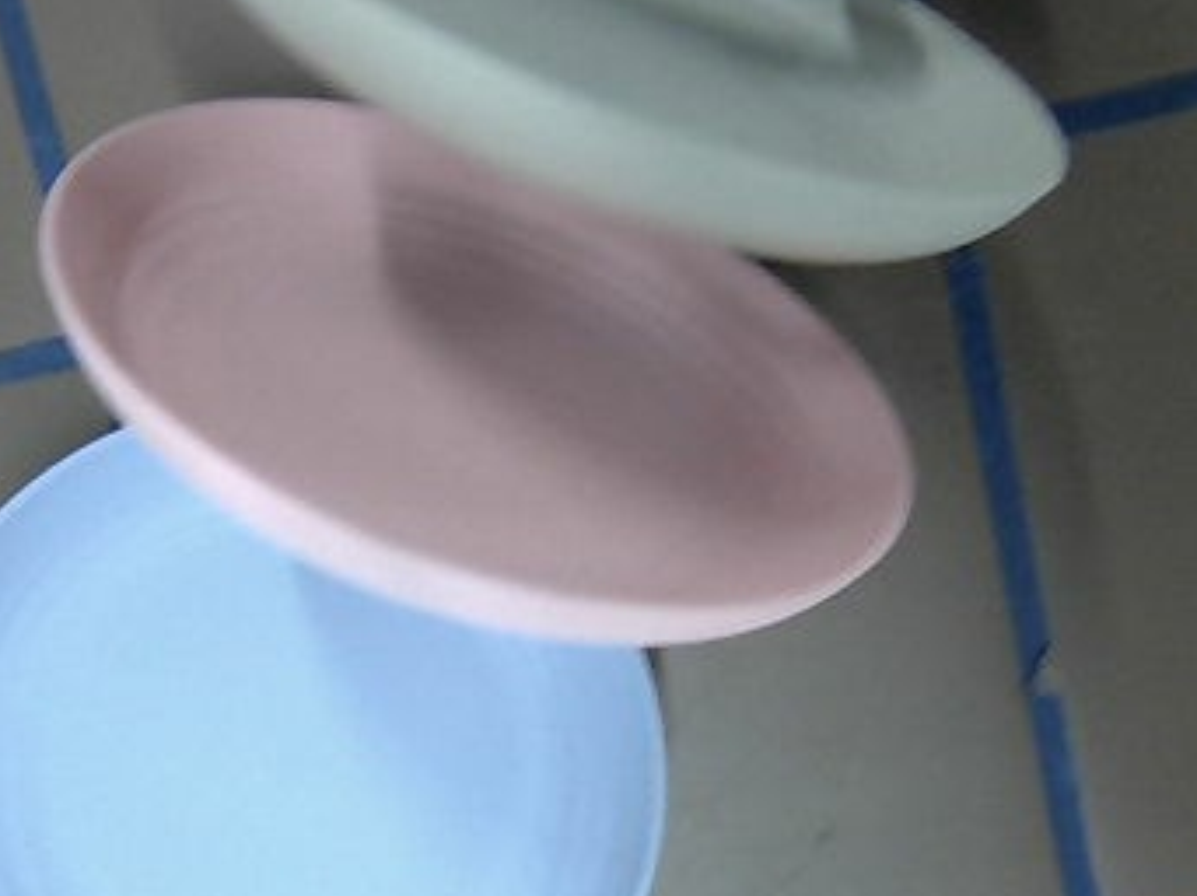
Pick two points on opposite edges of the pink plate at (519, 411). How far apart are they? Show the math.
Actual size ≈ 18.9 cm
Edge pixels: (45, 219), (880, 551)
Size in the image = √((880 − 45)² + (551 − 219)²) = 899 px
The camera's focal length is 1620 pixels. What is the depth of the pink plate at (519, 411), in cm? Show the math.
Distance = focal length × actual size ÷ size in the image = 1620 × 18.9 ÷ 899 = 34.1 cm
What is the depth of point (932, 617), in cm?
47.6
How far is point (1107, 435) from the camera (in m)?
0.463
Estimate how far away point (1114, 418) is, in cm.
46.2
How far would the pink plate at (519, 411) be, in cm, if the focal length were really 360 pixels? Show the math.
Distance = focal length × actual size ÷ size in the image = 360 × 18.9 ÷ 899 = 7.6 cm
